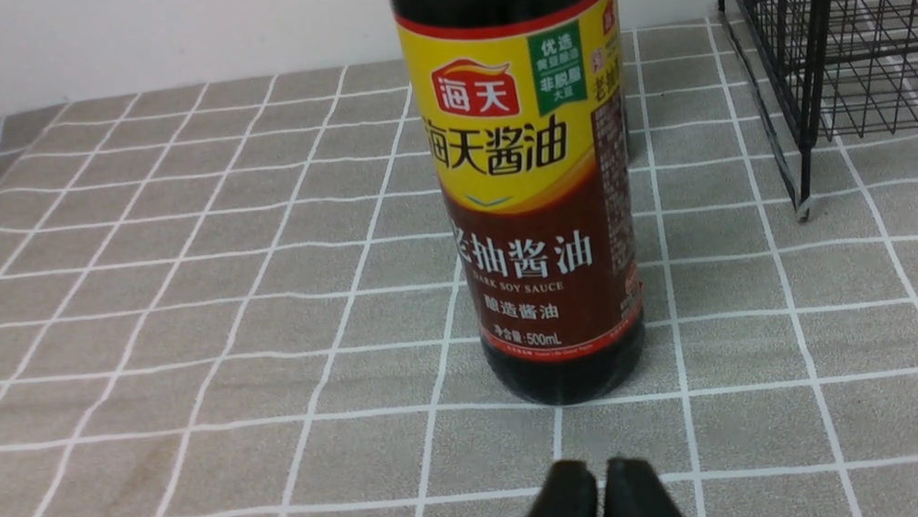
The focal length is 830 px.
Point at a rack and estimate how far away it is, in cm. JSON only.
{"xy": [893, 50], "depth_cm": 47.8}
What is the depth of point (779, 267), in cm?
35.8
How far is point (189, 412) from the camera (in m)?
0.328
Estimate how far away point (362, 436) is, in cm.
31.0
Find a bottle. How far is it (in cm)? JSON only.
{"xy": [509, 35], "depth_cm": 21.1}
